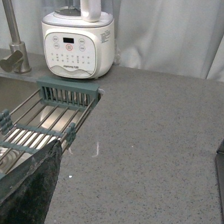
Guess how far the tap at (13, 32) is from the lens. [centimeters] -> About 66.4 centimeters.
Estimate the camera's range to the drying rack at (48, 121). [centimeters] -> About 65.1 centimeters.
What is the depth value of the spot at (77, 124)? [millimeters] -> About 562 millimeters.
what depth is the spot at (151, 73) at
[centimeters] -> About 76.0 centimeters.
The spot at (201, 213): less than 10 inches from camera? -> No.
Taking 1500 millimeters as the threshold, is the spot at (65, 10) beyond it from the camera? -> No.
